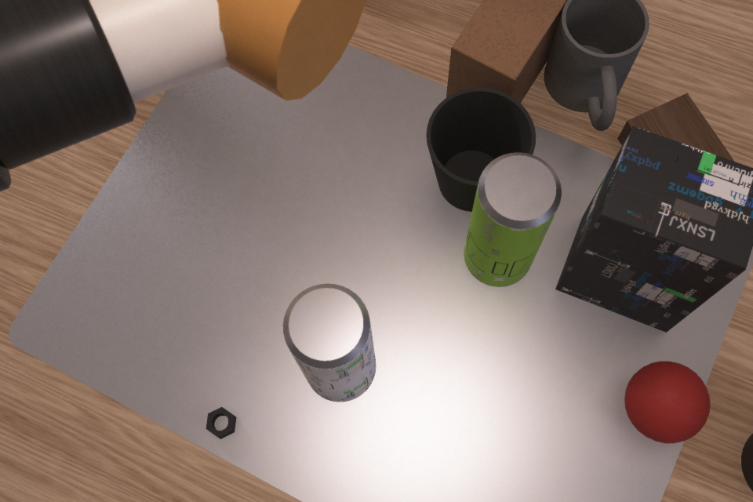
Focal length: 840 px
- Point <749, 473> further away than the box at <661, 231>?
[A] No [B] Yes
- B
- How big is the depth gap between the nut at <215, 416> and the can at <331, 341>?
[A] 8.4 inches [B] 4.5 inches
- B
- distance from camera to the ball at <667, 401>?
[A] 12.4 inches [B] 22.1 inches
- B
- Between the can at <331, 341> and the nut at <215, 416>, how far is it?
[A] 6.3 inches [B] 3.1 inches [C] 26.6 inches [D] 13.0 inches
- A
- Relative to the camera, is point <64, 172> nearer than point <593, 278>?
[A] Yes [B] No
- B
